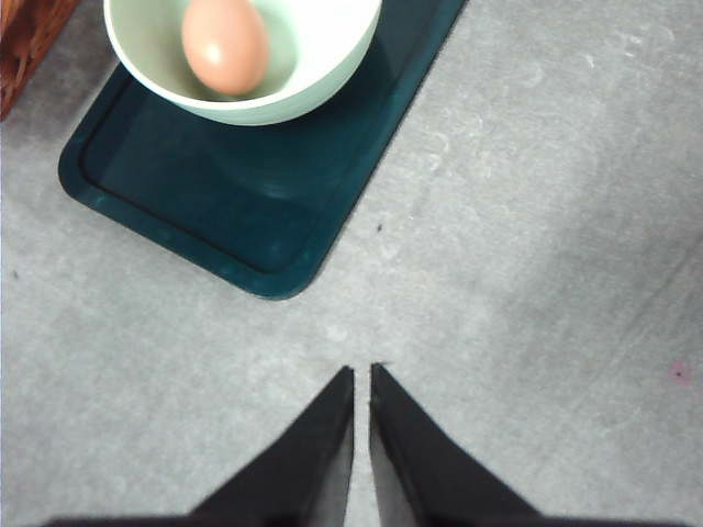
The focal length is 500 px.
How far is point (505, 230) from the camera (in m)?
0.255
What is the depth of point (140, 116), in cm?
28.4
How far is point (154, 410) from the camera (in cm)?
25.4
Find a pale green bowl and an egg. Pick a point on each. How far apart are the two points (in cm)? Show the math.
Pale green bowl: pixel (321, 37), depth ≈ 27.8 cm
Egg: pixel (223, 32), depth ≈ 23.8 cm
Difference in the image plane ≈ 4.6 cm
Depth difference = 27.8 - 23.8 = 4.0 cm
Distance = √(difference in the image plane² + depth difference²) = √(4.6² + 4.0²) = 6.1 cm
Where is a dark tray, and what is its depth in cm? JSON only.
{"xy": [253, 203], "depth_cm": 26.7}
